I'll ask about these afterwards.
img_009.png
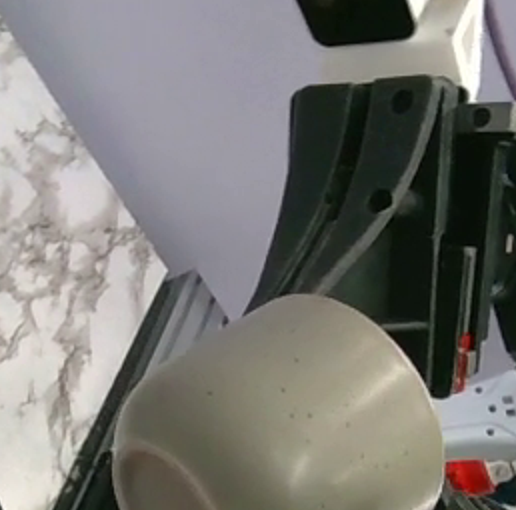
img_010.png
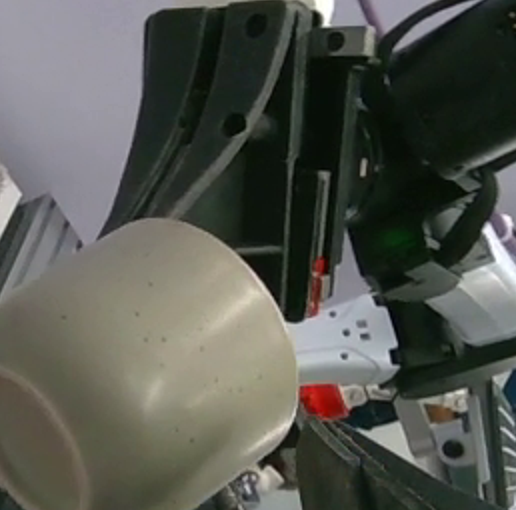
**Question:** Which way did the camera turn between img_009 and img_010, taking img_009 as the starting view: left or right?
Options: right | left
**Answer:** right

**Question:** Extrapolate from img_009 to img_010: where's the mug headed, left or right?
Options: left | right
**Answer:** left

